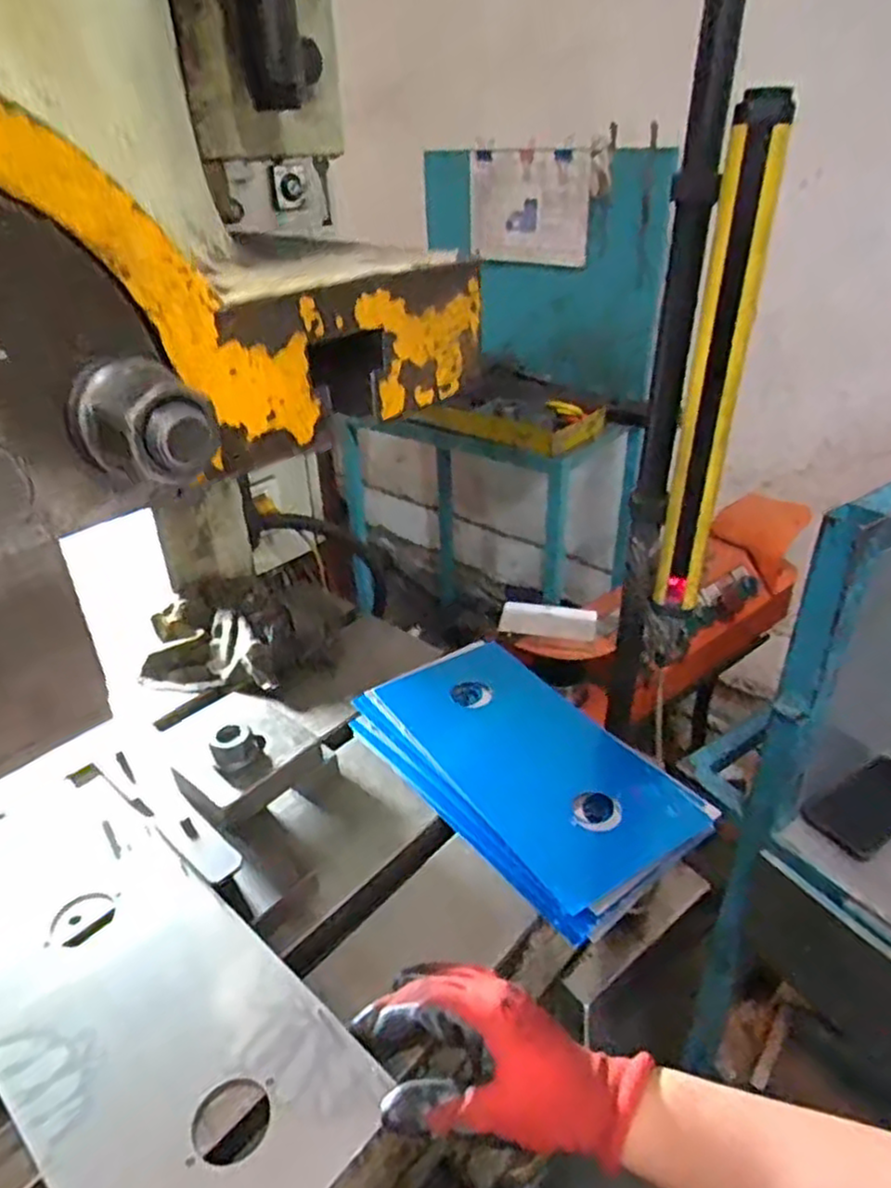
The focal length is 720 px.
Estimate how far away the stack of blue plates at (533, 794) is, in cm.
63.1
